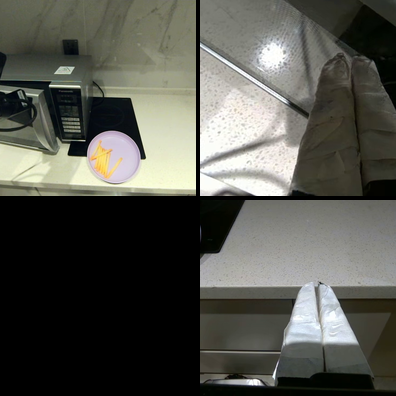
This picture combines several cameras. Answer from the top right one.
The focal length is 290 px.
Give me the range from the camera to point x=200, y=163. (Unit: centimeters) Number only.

33.8

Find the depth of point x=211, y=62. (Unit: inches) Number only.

13.9

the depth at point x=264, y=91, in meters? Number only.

0.361

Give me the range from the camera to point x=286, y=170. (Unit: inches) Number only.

13.9

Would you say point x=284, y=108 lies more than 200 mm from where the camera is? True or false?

true

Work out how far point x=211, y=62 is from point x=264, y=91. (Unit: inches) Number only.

2.8

